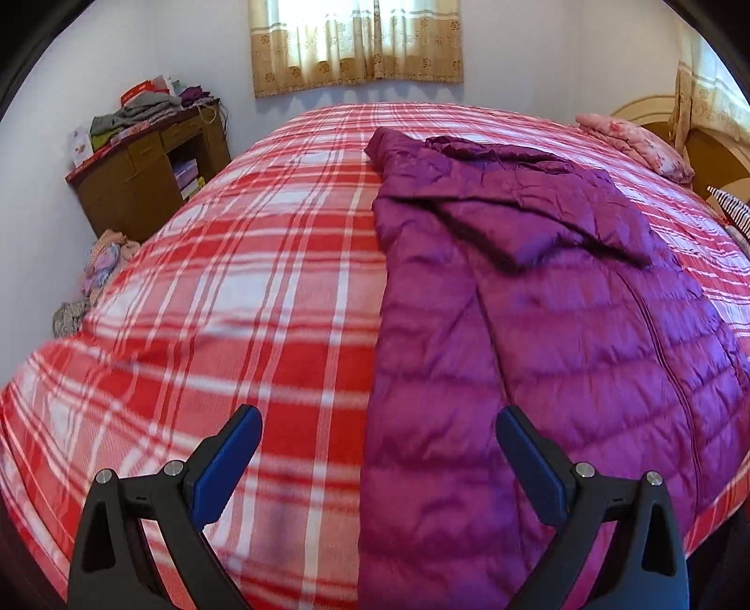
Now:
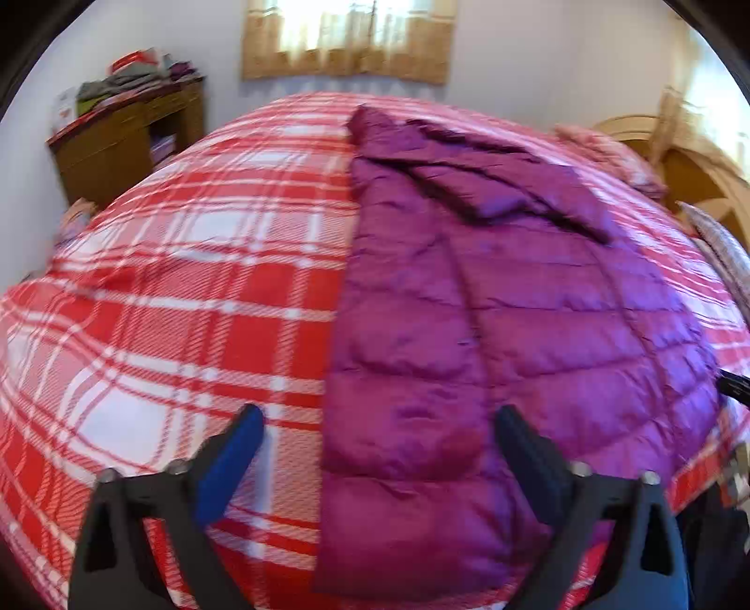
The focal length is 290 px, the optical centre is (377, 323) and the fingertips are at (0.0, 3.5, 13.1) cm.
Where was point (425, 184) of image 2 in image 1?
[455, 224]
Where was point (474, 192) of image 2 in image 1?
[509, 234]
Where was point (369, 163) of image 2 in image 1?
[394, 203]
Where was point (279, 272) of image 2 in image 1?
[310, 351]
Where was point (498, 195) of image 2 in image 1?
[533, 234]
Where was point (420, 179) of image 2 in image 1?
[449, 218]
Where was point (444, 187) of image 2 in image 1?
[476, 230]
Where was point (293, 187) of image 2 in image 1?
[317, 237]
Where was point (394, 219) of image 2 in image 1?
[424, 280]
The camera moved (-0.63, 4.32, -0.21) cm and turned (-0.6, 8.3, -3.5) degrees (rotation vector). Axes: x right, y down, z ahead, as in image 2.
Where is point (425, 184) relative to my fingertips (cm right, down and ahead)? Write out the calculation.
Match in image 1: (455, 224)
Lens distortion: too large to triangulate
Estimated depth ≈ 23.2 cm
Right of the camera ≈ 4.2 cm
Down from the camera ≈ -12.3 cm
From the fingertips = (right, down, depth) − fingertips = (4.2, -12.3, 23.2) − (0.0, 3.5, 13.1) = (4.2, -15.8, 10.1) cm
Between the fingers? no
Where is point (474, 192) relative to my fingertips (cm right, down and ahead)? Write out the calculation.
Match in image 1: (509, 234)
Lens distortion: too large to triangulate
Estimated depth ≈ 21.6 cm
Right of the camera ≈ 8.1 cm
Down from the camera ≈ -11.1 cm
From the fingertips = (right, down, depth) − fingertips = (8.1, -11.1, 21.6) − (0.0, 3.5, 13.1) = (8.1, -14.6, 8.5) cm
Between the fingers? no
